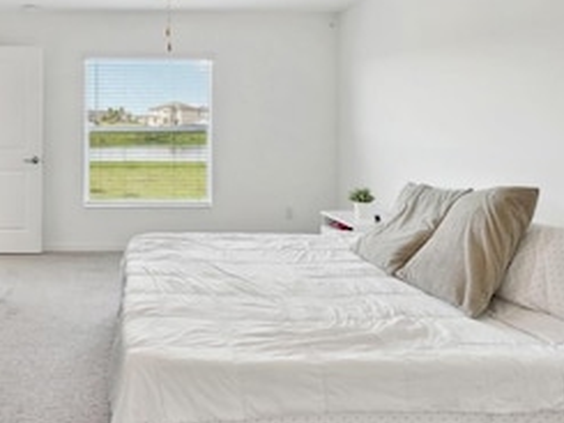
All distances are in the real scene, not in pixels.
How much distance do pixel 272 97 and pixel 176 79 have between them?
1.00 m

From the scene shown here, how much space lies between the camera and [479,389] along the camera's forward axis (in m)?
2.32

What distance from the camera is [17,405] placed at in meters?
2.82

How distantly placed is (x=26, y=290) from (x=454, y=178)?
3134mm

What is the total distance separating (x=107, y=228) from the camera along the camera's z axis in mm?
6095

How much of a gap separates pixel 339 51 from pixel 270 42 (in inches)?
27.1

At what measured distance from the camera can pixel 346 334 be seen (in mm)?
2456

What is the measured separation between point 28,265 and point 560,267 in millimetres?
4191

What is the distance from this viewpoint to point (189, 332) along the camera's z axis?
7.68 feet

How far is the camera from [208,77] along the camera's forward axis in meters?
6.21

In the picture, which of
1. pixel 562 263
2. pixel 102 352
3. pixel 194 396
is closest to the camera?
pixel 194 396

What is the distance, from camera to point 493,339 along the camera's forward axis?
2562 millimetres

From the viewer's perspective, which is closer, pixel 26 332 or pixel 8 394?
pixel 8 394

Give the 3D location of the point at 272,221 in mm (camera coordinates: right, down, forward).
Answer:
(-150, 80, 6540)

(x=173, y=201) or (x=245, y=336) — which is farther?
(x=173, y=201)

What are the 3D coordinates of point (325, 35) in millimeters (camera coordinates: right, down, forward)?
(400, -1799, 6374)

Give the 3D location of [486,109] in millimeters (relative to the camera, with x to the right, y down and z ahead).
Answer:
(1135, -622, 3918)

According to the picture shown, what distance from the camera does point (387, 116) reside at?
5.33m

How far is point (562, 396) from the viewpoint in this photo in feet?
7.83

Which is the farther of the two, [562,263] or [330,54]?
[330,54]

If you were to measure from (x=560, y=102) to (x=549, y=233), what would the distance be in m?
0.74

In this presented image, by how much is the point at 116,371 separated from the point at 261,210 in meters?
4.19

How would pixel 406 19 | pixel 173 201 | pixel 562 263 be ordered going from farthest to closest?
1. pixel 173 201
2. pixel 406 19
3. pixel 562 263
